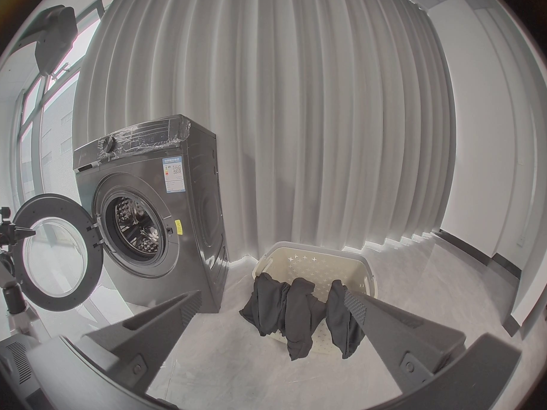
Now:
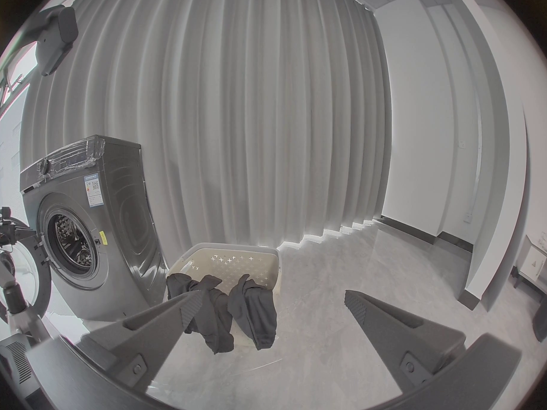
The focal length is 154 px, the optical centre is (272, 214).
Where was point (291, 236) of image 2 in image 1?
[354, 241]
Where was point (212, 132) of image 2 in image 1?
[290, 127]
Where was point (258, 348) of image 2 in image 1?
[344, 356]
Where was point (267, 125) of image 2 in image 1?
[343, 125]
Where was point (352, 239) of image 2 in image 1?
[412, 251]
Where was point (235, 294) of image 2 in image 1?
[337, 301]
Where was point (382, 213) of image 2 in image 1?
[441, 227]
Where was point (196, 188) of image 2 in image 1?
[268, 184]
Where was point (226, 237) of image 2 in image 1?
[293, 237]
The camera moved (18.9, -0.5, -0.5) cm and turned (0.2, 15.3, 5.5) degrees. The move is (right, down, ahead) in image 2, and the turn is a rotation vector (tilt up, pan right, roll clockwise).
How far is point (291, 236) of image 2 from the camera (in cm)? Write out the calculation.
Same point in image 1: (354, 241)
Lens distortion: too large to triangulate
Estimated depth ≈ 126.8 cm
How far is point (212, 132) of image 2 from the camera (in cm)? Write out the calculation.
Same point in image 1: (290, 127)
Lens distortion: too large to triangulate
Estimated depth ≈ 79.2 cm
